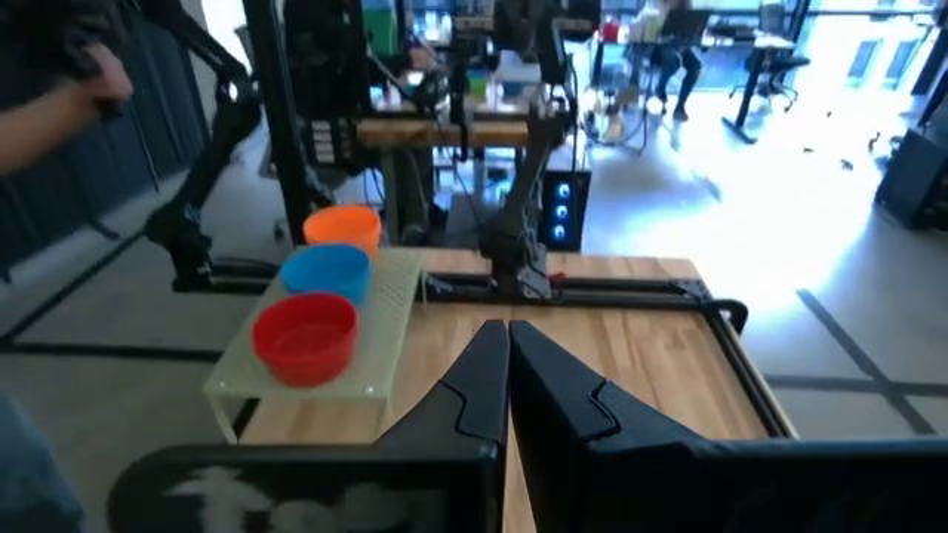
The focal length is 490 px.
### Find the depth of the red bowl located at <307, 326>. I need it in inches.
24.1in.

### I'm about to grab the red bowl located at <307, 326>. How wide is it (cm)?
12.1cm.

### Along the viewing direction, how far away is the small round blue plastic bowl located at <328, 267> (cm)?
68.7cm.

